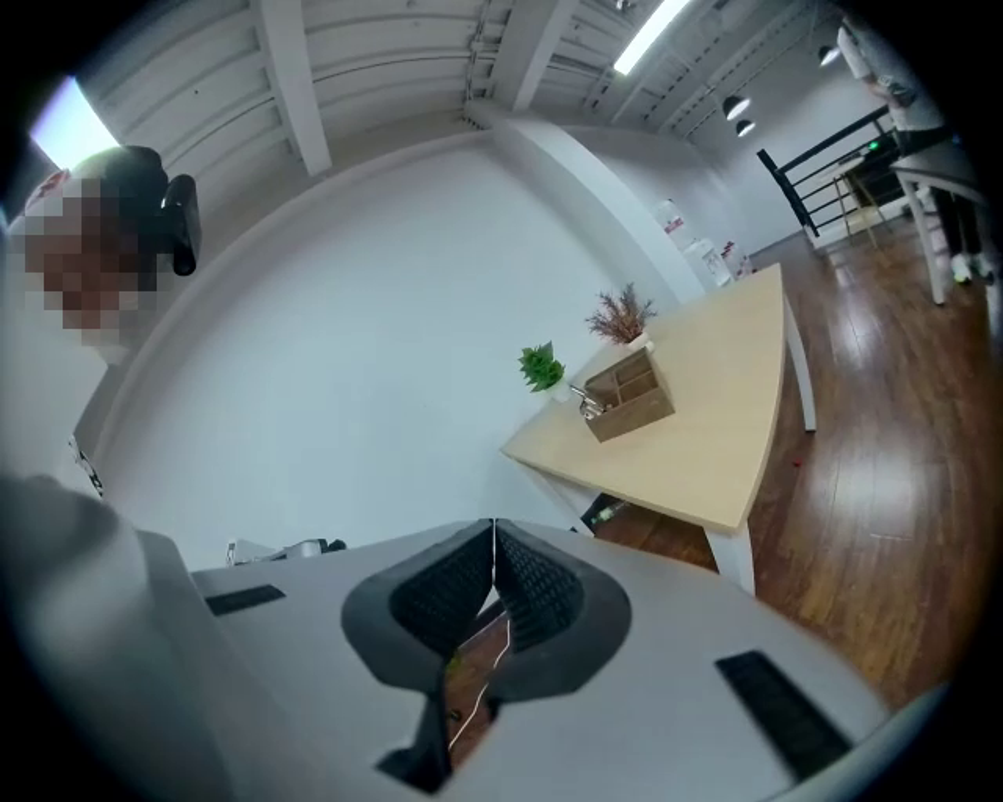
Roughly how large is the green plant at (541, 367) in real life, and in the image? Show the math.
Real span ≈ 19.4 cm
Opposite edges: (532, 346), (550, 388)
Apparent span = √((550 − 532)² + (388 − 346)²) = 46 px
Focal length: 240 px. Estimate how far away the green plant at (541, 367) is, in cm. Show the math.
Distance = focal length × real span ÷ apparent span = 240 × 19.4 ÷ 46 = 101.2 cm
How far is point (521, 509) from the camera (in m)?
1.165
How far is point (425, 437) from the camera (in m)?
1.065
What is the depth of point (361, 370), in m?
1.002
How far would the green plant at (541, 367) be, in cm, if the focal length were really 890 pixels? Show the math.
Distance = focal length × real span ÷ apparent span = 890 × 19.4 ÷ 46 = 375.3 cm
